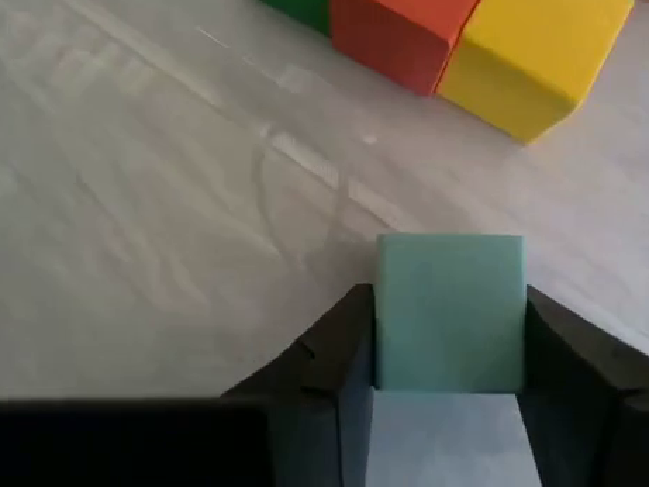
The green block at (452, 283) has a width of 3cm.
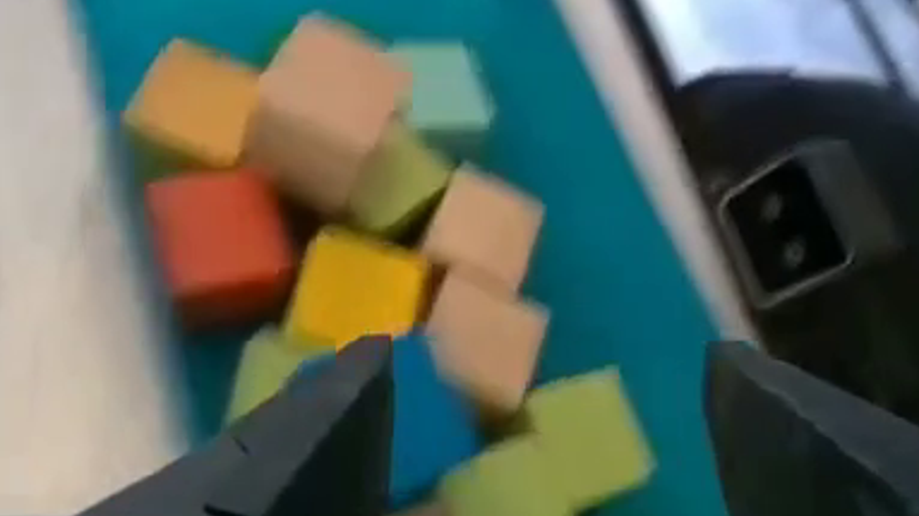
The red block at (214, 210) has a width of 3cm.
